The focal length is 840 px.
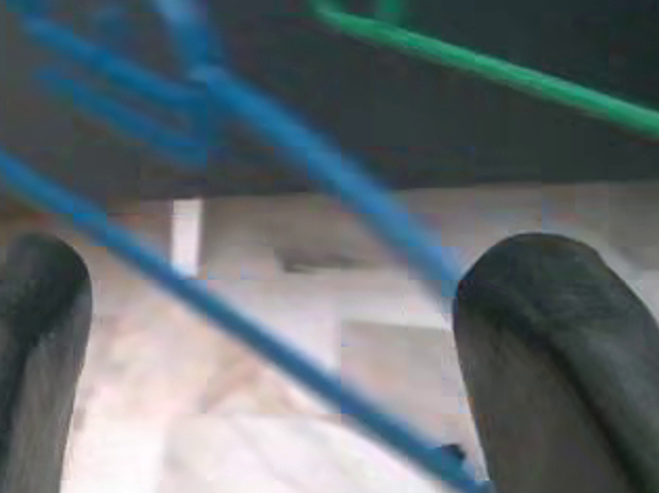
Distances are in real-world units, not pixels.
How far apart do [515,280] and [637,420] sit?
0.03 metres

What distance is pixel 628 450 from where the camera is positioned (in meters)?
0.07

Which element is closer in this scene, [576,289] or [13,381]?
[13,381]

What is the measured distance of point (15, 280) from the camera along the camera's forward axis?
8.3 cm

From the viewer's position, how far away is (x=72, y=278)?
93 mm

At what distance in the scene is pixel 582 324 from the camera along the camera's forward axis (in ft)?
0.27

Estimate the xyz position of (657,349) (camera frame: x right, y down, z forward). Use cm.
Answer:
(2.9, 0.9, 7.9)

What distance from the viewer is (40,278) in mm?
86

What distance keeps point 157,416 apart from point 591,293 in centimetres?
93.4

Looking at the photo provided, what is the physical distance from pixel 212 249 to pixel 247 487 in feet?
1.34

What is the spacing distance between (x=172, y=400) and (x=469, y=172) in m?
0.45

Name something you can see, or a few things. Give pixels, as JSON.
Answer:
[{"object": "blue hanger", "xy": [168, 90]}]

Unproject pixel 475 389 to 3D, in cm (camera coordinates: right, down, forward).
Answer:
(1.7, 1.7, 10.2)

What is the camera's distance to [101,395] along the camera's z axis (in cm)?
98.1

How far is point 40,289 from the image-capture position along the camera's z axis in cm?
8.4

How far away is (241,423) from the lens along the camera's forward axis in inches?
38.78
